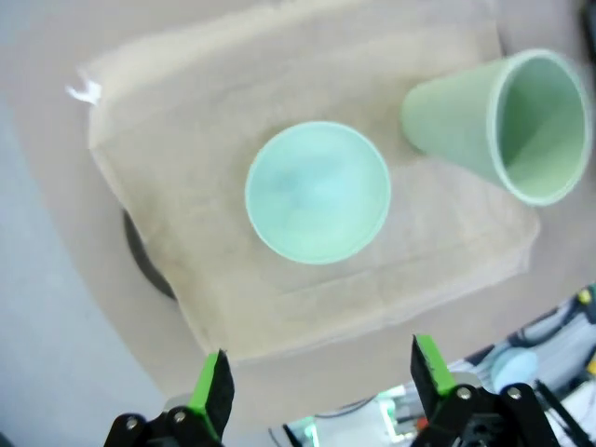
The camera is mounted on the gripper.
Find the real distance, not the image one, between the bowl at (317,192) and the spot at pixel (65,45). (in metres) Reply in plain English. About 0.282 meters apart.
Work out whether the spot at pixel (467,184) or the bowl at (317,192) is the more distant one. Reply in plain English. Farther: the spot at pixel (467,184)
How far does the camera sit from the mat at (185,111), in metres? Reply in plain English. Depth: 0.276 meters.
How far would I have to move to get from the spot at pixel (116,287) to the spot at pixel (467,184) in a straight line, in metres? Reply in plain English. 0.399 meters
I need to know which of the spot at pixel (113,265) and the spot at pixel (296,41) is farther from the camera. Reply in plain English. The spot at pixel (113,265) is the more distant one.
